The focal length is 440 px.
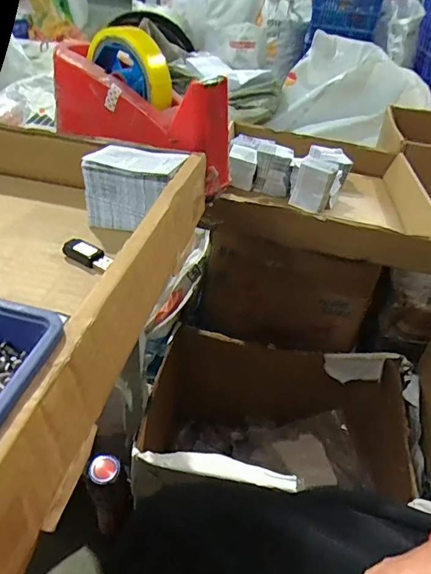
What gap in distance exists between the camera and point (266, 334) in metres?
0.859

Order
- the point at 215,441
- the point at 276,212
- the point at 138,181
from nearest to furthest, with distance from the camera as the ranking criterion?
the point at 138,181 < the point at 276,212 < the point at 215,441

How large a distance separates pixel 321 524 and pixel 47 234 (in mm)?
345

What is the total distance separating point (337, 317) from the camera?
2.608ft

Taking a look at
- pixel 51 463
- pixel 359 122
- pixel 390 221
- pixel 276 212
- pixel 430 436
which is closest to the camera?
pixel 51 463

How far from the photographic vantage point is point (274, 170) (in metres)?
0.755

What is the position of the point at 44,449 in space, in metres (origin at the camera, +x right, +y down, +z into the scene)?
(-0.070, 0.067, 0.182)

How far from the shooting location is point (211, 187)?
1.338 feet

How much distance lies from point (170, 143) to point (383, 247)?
0.361 meters

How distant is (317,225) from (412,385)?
1.162ft

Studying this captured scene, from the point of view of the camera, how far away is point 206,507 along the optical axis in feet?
1.339

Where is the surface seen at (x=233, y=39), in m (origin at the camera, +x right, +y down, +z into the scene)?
(0.098, -1.315, 2.336)

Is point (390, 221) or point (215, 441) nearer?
point (390, 221)

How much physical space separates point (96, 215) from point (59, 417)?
8.27 inches

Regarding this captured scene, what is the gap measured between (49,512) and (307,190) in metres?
0.643

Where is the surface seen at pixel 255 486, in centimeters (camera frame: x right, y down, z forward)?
(5.5, 27.0, 59.6)

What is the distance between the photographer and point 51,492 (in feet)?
0.633

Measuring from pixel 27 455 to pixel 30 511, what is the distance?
2.7 centimetres

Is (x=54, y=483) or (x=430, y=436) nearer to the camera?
(x=54, y=483)

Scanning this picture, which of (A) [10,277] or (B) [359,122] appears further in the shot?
(B) [359,122]

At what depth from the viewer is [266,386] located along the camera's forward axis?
0.873 meters

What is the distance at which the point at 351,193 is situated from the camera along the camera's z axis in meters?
0.855

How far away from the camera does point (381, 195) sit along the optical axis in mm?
865
